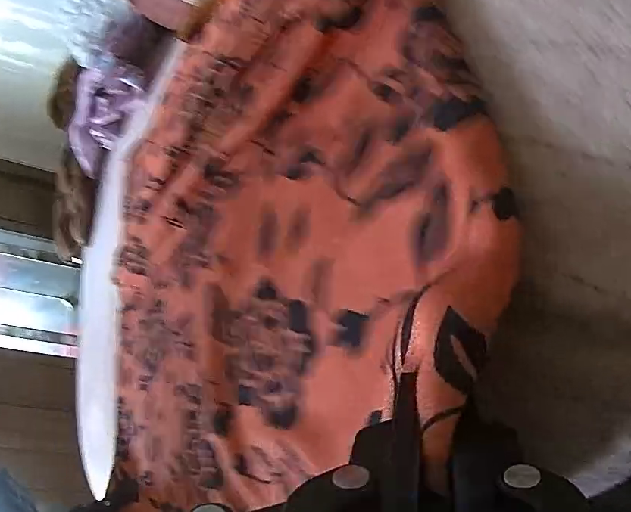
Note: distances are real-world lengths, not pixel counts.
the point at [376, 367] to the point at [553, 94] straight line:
4 in.
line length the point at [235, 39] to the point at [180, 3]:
18 in.
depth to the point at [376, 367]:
6 in.
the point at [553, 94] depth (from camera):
5 in.
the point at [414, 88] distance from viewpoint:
6 in.
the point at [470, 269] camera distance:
5 in.
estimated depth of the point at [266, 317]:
9 in.
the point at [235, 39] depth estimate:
13 in.
